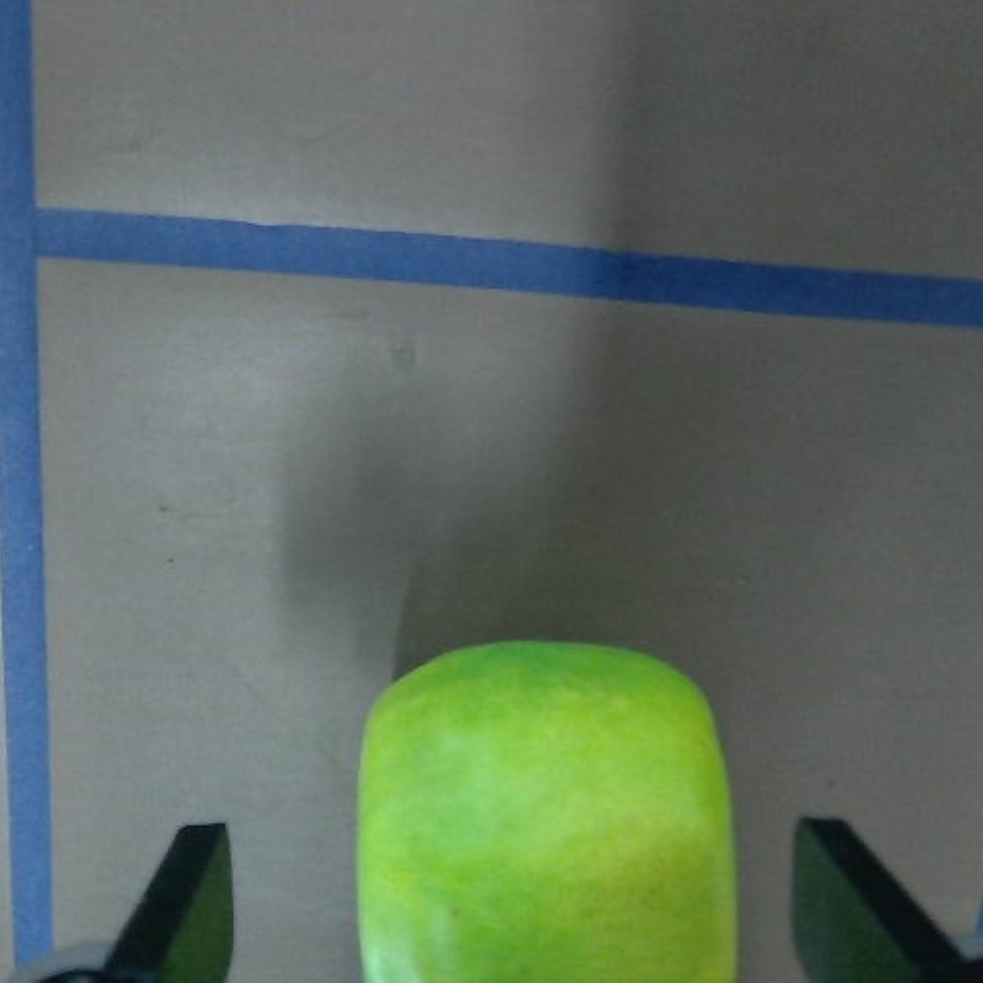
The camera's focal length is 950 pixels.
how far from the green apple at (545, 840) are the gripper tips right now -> approx 0.006 m
